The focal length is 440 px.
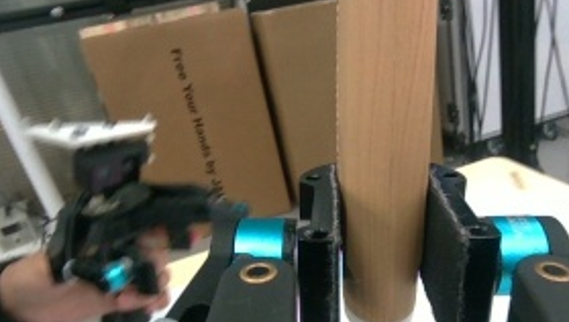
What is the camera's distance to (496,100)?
4.775ft

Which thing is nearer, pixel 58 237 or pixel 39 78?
pixel 58 237

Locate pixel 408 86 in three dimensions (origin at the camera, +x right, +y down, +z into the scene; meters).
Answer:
(0.024, -0.015, 0.086)

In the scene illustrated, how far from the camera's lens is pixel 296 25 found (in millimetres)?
1833

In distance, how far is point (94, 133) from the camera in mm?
325

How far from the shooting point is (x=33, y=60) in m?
2.548

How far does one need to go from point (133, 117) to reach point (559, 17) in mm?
2116

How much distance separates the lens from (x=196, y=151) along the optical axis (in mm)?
1929

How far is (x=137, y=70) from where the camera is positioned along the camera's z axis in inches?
70.35

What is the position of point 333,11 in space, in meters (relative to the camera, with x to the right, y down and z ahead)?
(0.206, -0.614, 1.844)

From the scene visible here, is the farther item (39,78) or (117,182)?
(39,78)

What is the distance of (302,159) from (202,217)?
1.658m

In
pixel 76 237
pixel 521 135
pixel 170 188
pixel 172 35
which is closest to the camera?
pixel 76 237

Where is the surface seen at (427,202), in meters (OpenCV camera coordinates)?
(0.032, 0.009, 0.097)

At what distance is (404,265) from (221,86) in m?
1.842

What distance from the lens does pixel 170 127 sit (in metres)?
1.876

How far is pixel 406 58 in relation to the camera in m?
0.084

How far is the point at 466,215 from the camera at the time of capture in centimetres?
8.1

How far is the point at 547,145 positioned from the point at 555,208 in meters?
2.086

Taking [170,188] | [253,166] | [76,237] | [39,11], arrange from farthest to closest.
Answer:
[253,166] → [39,11] → [170,188] → [76,237]

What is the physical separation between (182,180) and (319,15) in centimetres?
89.8

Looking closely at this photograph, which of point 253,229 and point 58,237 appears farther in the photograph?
point 58,237

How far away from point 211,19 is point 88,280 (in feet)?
5.451
